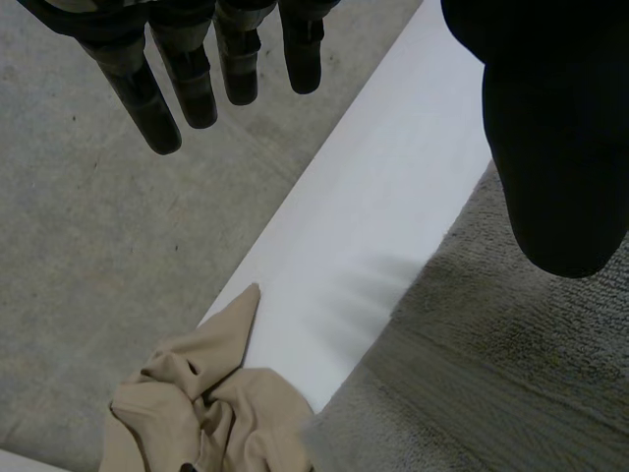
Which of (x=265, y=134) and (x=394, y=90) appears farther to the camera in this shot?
(x=265, y=134)

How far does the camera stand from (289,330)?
1.219 feet

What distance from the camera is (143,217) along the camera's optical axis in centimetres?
58.5

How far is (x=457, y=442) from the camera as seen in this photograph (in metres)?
0.18

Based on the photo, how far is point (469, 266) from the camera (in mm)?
242

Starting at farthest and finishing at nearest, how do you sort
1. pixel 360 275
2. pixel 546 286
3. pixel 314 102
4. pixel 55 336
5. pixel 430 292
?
pixel 314 102, pixel 55 336, pixel 360 275, pixel 430 292, pixel 546 286

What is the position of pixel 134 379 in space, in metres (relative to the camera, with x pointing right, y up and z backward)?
(-0.177, -0.136, -0.374)

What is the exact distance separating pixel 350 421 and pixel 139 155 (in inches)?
19.66

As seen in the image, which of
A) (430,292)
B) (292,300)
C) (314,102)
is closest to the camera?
(430,292)

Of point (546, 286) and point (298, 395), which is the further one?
point (298, 395)

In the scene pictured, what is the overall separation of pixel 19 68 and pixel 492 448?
658mm

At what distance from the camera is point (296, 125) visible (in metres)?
0.67

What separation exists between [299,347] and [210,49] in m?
0.49

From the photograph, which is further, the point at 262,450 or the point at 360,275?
the point at 360,275

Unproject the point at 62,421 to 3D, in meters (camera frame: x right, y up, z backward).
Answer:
(-0.377, -0.271, -0.570)

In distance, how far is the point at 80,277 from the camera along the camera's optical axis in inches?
22.00

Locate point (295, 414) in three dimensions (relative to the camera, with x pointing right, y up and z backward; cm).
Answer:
(-1.4, -12.4, -27.3)

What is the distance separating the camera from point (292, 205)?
618 millimetres

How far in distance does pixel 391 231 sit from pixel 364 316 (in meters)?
0.08

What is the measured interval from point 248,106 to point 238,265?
0.867ft

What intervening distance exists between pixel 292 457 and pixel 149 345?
44.4 cm

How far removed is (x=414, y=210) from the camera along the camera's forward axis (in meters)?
0.33

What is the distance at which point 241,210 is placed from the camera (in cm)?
64.5
